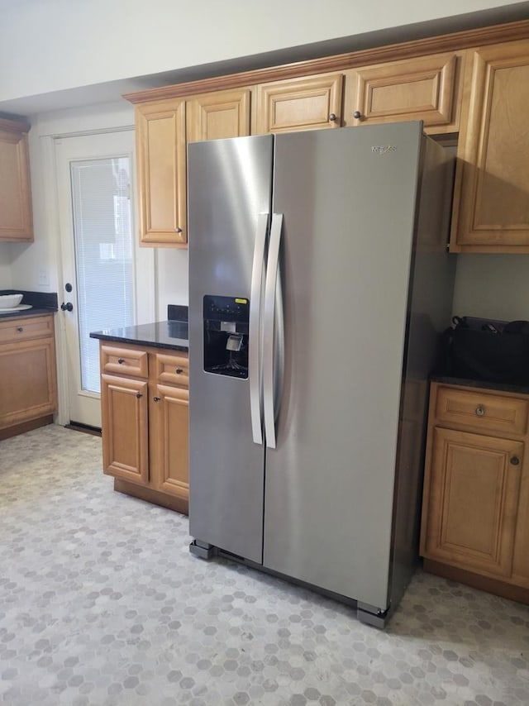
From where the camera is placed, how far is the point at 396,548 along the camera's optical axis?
201 cm

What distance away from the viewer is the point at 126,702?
5.35 ft

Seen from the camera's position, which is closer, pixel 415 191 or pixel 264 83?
pixel 415 191

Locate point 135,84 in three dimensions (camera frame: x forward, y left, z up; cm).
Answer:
(299, 75, 156)

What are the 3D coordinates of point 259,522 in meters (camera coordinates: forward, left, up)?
(2.20, 0.02, -0.72)

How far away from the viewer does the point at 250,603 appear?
2.11 meters

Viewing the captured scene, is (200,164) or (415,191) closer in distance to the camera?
(415,191)

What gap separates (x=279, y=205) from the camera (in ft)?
6.33

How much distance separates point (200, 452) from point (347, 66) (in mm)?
1833

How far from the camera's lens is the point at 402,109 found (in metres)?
2.16

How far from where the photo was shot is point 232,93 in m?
2.58

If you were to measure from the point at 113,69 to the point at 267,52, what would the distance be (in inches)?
38.9

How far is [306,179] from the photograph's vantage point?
1.87 meters

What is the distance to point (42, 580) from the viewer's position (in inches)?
87.4

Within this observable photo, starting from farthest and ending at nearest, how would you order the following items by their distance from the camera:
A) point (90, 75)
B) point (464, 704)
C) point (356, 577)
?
point (90, 75)
point (356, 577)
point (464, 704)

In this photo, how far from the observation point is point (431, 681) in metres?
1.74

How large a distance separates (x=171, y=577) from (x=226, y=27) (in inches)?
103

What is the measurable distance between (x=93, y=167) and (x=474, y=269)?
2.67 m

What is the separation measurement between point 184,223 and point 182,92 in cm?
68

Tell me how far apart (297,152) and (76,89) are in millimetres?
1969

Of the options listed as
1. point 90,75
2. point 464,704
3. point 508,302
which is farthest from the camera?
point 90,75

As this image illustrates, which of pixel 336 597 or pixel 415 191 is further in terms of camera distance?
pixel 336 597

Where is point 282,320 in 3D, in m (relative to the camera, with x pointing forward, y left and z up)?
(1.98, -0.07, 0.13)
